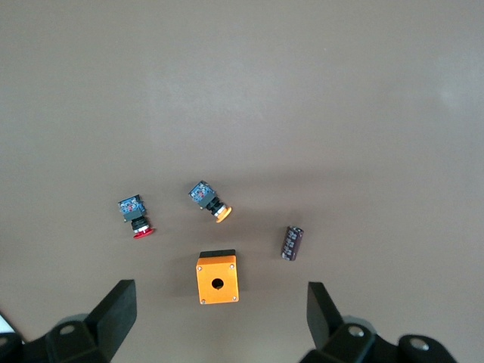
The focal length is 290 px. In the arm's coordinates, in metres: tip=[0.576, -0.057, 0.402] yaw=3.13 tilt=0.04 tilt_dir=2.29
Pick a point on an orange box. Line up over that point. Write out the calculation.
Orange box: pixel (215, 265)
Going straight down, the gripper lands at: (231, 184)
Error right in the picture ≈ -0.029 m
Error up in the picture ≈ -0.138 m
Picture right, in the arm's axes = (cos(yaw), sin(yaw)) = (cos(3.13), sin(3.13)) = (-1.000, 0.012)
Picture up, in the arm's axes = (-sin(yaw), cos(yaw)) = (-0.012, -1.000)
Move = error right · picture right + error up · picture up = -0.029 · (-1.000, 0.012) + (-0.138) · (-0.012, -1.000) = (0.031, 0.138) m
Goal = tip + move = (0.576, -0.057) + (0.031, 0.138) = (0.607, 0.081) m
Distance to move = √(0.031² + 0.138²) = 0.141 m
Lined up already (within 0.02 m)? 0.141 ≥ 0.02, so no
